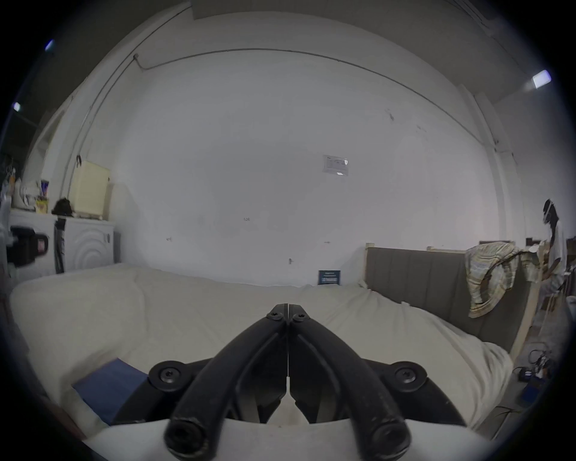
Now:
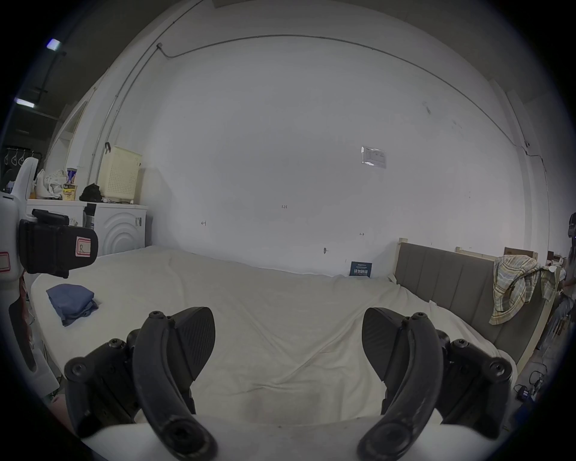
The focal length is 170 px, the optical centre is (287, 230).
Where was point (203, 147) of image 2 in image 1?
[169, 161]
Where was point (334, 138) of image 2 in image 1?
[296, 149]
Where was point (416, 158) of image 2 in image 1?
[379, 164]
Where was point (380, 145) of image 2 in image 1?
[342, 153]
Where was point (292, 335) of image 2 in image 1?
hidden
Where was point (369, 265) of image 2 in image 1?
[337, 272]
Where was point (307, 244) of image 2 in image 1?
[271, 255]
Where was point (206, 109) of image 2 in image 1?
[173, 124]
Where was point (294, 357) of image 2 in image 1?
hidden
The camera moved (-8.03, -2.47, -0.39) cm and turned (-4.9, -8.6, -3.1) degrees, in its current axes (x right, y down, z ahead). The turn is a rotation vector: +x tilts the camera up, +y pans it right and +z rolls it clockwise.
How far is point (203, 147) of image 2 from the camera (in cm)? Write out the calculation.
In image 1: (169, 161)
Lens distortion: too large to triangulate
Estimated depth: about 126.9 cm
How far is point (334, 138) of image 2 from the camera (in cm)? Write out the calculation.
In image 1: (296, 149)
Lens distortion: too large to triangulate
Estimated depth: about 121.0 cm
